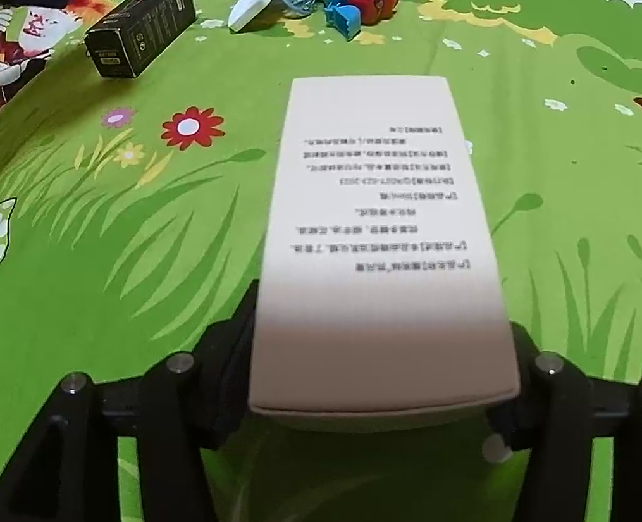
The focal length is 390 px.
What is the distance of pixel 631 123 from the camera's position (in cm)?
15.5

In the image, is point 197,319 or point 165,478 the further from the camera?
point 197,319

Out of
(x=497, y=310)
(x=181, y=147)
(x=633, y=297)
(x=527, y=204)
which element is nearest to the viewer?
(x=497, y=310)

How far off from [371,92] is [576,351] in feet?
0.355

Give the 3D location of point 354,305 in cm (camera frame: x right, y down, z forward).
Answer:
(0.7, 0.9, 7.9)

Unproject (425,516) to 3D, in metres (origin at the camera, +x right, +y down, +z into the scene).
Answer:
(0.026, 0.075, 0.092)

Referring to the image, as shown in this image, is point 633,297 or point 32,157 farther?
point 32,157

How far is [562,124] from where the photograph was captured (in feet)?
0.520

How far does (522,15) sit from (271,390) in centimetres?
29.3

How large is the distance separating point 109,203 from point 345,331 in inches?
5.43

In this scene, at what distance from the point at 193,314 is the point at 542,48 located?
0.251 meters

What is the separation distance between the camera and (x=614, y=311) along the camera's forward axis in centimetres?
11.1

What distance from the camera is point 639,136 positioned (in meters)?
0.150

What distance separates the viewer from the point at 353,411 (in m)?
0.070

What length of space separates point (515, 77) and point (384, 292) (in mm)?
174

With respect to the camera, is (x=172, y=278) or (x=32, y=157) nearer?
(x=172, y=278)

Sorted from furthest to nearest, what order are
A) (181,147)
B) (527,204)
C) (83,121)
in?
(83,121), (181,147), (527,204)

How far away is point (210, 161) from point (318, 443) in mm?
125

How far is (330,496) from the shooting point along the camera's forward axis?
0.323 ft

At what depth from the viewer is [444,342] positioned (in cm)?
7.4

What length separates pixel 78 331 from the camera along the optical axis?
0.429ft

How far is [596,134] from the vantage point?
15.3 cm

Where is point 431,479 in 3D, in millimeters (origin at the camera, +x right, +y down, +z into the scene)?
(29, 65, 97)
